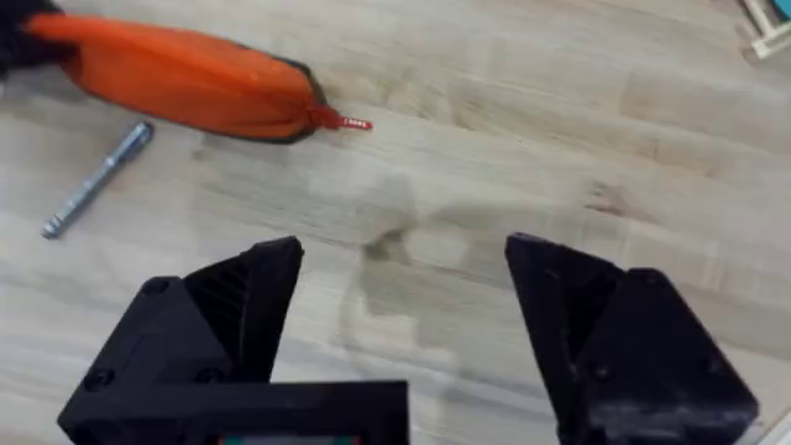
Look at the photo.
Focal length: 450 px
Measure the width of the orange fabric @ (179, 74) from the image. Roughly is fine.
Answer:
3 in
